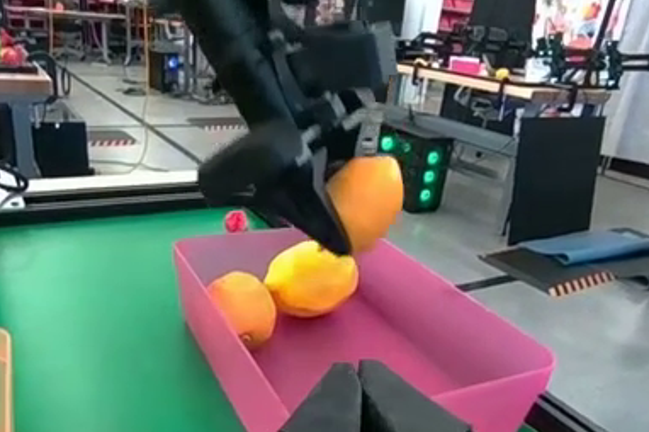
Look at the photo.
What's the range from the camera to the pink tray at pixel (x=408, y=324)?
A: 32.3 inches B: 18.3 inches C: 56.8 inches

B

With respect to the gripper, is the pink tray located on the left or on the right?
A: left B: right

B

